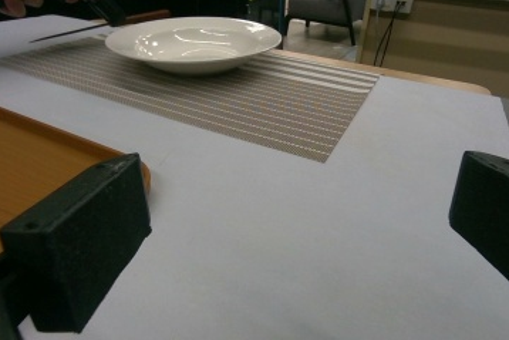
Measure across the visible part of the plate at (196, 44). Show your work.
Real span ≈ 18.9 cm
Edges: (107, 46), (276, 46)
Span in the image = 276 − 107 = 169 px
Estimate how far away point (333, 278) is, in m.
0.154
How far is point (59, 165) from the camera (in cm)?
21.5
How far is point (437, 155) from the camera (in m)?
0.247
